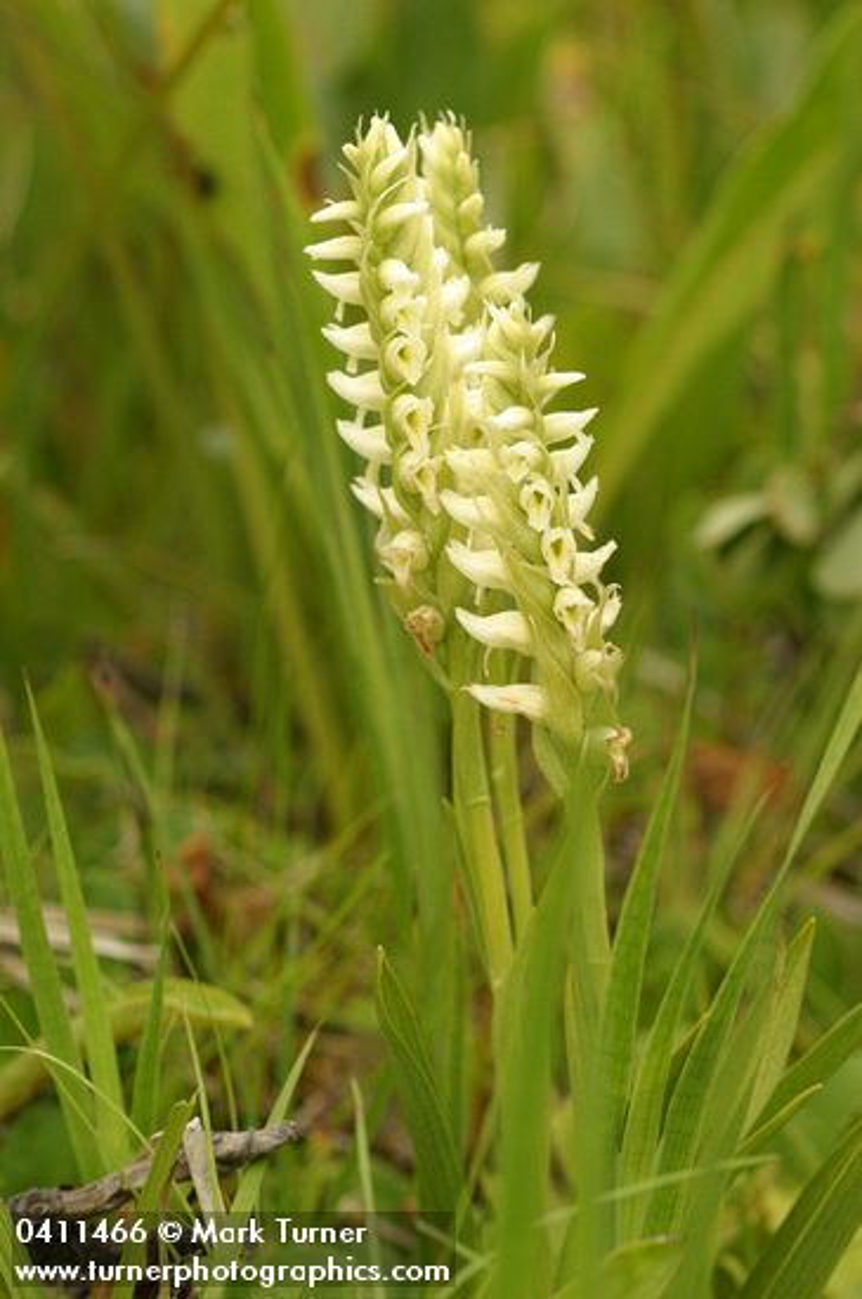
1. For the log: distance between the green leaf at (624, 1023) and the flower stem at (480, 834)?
About 3.8 cm apart.
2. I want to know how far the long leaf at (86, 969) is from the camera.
It's about 45.9 cm away.
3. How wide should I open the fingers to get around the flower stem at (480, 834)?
About 0.5 cm across.
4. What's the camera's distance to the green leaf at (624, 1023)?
About 42.9 cm from the camera.
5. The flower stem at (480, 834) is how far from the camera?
44.8 cm, roughly.
